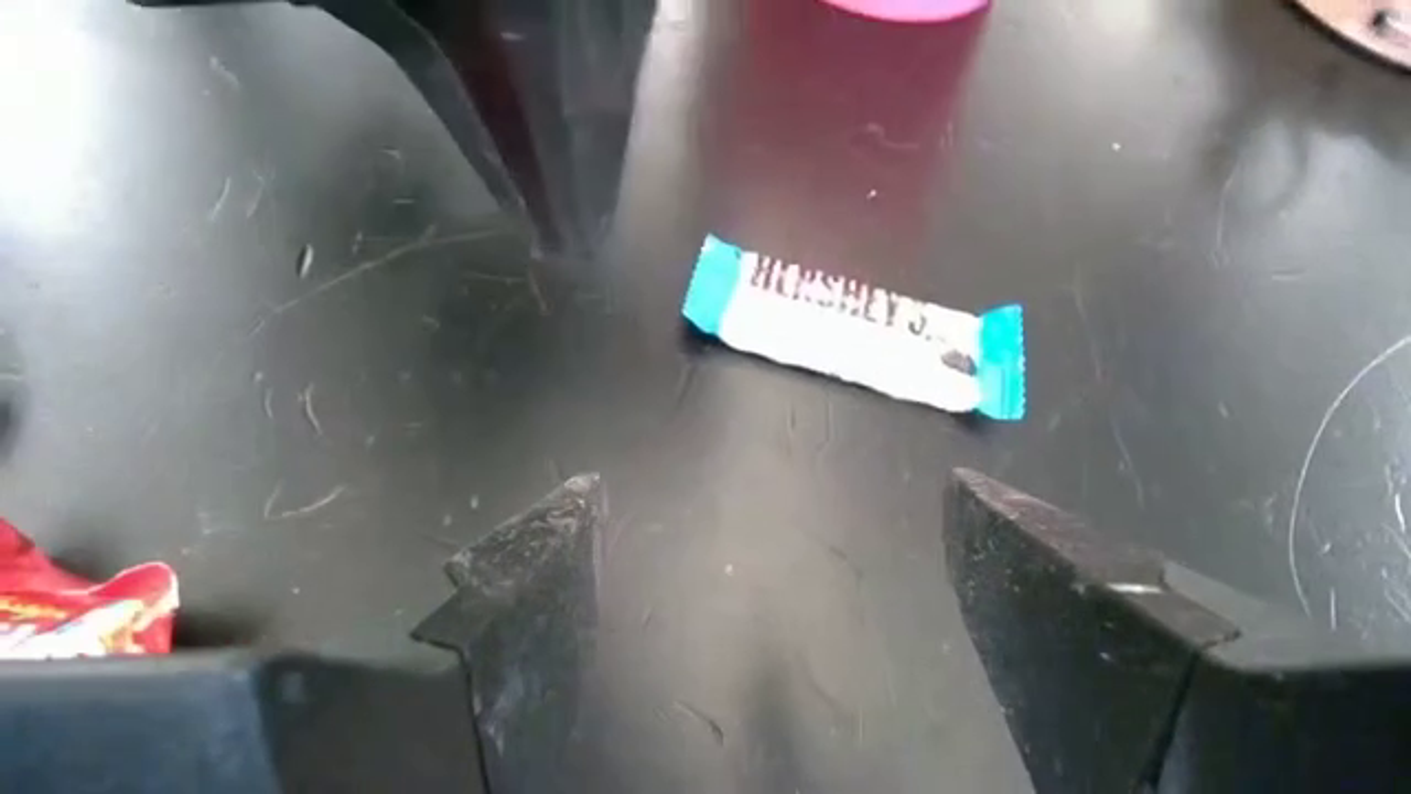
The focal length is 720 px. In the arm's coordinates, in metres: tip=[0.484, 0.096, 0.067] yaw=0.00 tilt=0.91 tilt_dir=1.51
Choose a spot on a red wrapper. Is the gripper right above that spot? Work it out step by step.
Red wrapper: pixel (71, 616)
Spot straight below the gripper: (724, 619)
Error right in the picture ~ -0.125 m
Error up in the picture ~ -0.009 m
Picture right, in the arm's axes = (cos(yaw), sin(yaw)) = (cos(0.00), sin(0.00)) = (1.000, 0.000)
Picture up, in the arm's axes = (-sin(yaw), cos(yaw)) = (0.000, 1.000)
Move = error right * picture right + error up * picture up = -0.125 * (1.000, 0.000) + (-0.009) * (0.000, 1.000) = (-0.125, -0.009) m
Target = tip + move = (0.484, 0.096) + (-0.125, -0.009) = (0.359, 0.087) m
Length of the move = sqrt((-0.125)**2 + (-0.009)**2) = 0.125 m
Lined up (within 0.02 m)? 0.125 >= 0.02, so no
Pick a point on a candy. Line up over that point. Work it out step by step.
Candy: pixel (834, 327)
Spot straight below the gripper: (724, 619)
Error right in the picture ~ 0.032 m
Error up in the picture ~ 0.081 m
Picture right, in the arm's axes = (cos(yaw), sin(yaw)) = (cos(0.00), sin(0.00)) = (1.000, 0.000)
Picture up, in the arm's axes = (-sin(yaw), cos(yaw)) = (0.000, 1.000)
Move = error right * picture right + error up * picture up = 0.032 * (1.000, 0.000) + 0.081 * (0.000, 1.000) = (0.032, 0.081) m
Target = tip + move = (0.484, 0.096) + (0.032, 0.081) = (0.516, 0.177) m
Length of the move = sqrt(0.032**2 + 0.081**2) = 0.087 m
Lined up before moving (within 0.02 m)? 0.087 >= 0.02, so no
